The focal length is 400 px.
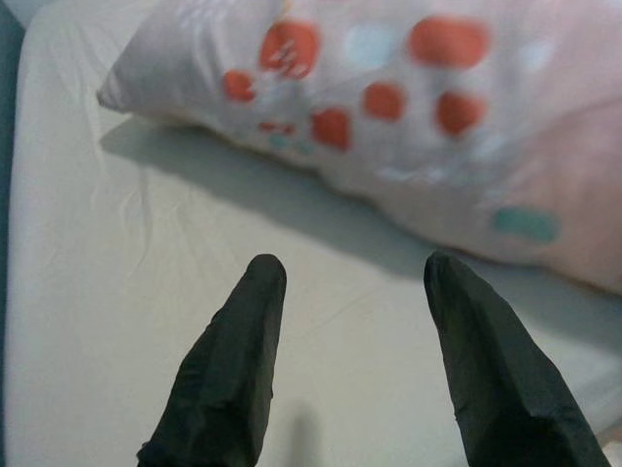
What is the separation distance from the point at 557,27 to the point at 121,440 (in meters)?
0.304

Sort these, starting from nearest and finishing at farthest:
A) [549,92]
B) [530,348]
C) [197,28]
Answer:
[530,348]
[549,92]
[197,28]

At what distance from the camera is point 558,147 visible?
0.533 feet

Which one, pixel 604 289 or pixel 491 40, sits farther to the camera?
pixel 604 289

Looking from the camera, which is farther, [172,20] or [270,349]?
[172,20]

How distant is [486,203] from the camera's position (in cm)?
19.0

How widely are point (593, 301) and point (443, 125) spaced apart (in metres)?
0.126

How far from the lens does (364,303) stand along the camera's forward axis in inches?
9.72

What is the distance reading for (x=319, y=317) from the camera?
0.821 feet

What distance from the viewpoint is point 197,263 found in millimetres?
302

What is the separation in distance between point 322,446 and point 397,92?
18.3 cm

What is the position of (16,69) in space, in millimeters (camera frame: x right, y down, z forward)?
(-411, -229, 561)

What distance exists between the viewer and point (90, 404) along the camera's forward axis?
0.851ft

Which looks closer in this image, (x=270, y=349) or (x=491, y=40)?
(x=270, y=349)

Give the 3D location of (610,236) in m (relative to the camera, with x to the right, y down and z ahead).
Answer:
(0.128, 0.001, 0.171)

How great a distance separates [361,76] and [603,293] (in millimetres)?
170

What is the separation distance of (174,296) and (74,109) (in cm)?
33.9

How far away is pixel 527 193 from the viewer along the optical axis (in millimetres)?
178

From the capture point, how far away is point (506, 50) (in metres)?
0.165

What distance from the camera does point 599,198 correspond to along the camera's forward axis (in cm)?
16.3

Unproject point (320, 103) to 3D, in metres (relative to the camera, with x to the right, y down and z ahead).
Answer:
(0.005, -0.069, 0.215)

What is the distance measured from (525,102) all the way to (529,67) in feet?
0.045

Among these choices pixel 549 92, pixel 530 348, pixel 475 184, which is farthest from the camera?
pixel 475 184
